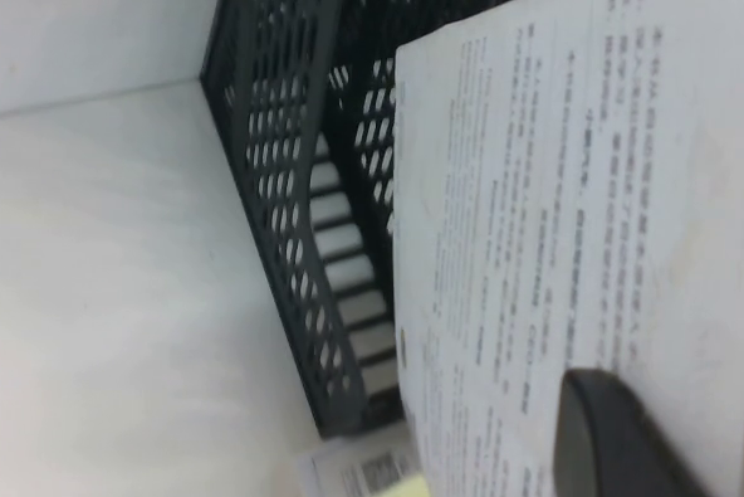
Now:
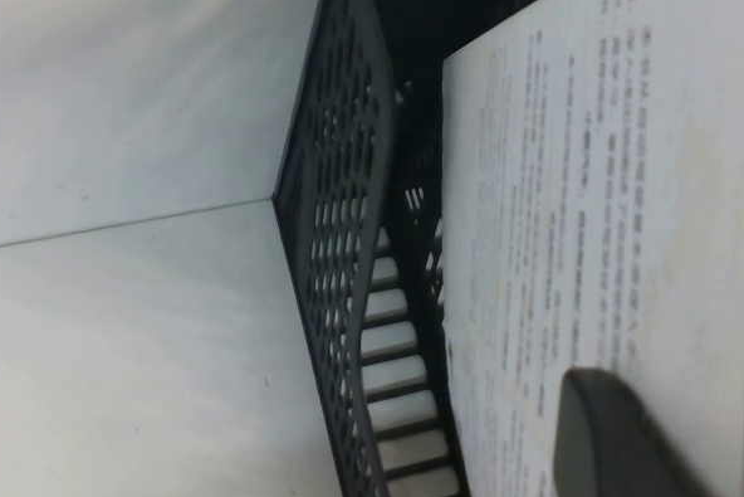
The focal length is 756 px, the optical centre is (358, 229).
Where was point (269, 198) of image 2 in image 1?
[198, 77]
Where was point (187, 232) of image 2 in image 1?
[116, 113]
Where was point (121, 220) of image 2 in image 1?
[46, 101]
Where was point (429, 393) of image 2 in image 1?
[369, 255]
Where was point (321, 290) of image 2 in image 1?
[260, 159]
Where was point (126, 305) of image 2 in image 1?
[59, 185]
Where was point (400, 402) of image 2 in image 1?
[342, 264]
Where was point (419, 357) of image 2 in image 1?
[357, 223]
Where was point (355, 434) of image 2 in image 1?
[303, 288]
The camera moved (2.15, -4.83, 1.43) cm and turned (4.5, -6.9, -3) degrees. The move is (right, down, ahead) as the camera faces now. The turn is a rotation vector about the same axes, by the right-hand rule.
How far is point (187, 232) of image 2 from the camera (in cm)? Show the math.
Match in image 1: (116, 113)
Lens distortion: small
With the camera's turn undone = (116, 113) rotated by (-4.5, 6.9, 3) degrees = (219, 166)
Parallax in y = 166 − 232 = -66 px
Pixels from centre = 166 − 229 = -63 px
Depth = (focal length × move down − pixels from centre × move ahead) ÷ parallax = (756 × (-4.83) − (-63) × 1.43) ÷ (-66) = (-3651.48 − (-90.09)) ÷ (-66) = -3561.39 ÷ (-66) = 54.0 cm
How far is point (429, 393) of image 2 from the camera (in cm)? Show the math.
Match in image 1: (369, 255)
Lens distortion: small
With the camera's turn undone = (369, 255) rotated by (-4.5, 6.9, 3) degrees = (458, 318)
Parallax in y = 318 − 393 = -75 px
Pixels from centre = 318 − 229 = 89 px
Depth = (focal length × move down − pixels from centre × move ahead) ÷ parallax = (756 × (-4.83) − 89 × 1.43) ÷ (-75) = (-3651.48 − 127.27) ÷ (-75) = -3778.75 ÷ (-75) = 50.4 cm
